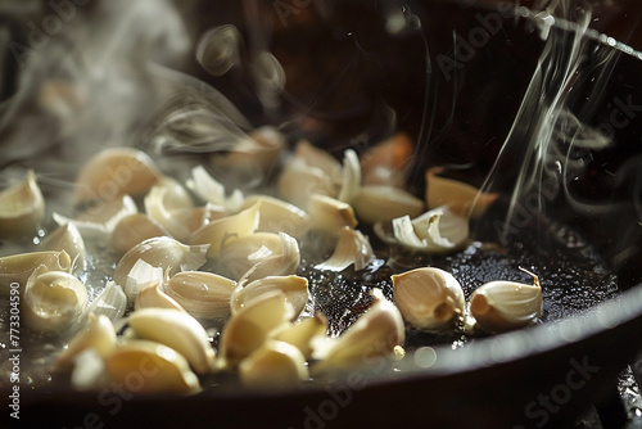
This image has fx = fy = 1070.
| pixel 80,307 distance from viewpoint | 36.8 cm |
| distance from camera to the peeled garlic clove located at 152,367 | 32.1 cm |
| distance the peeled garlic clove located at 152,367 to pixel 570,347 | 12.3 cm |
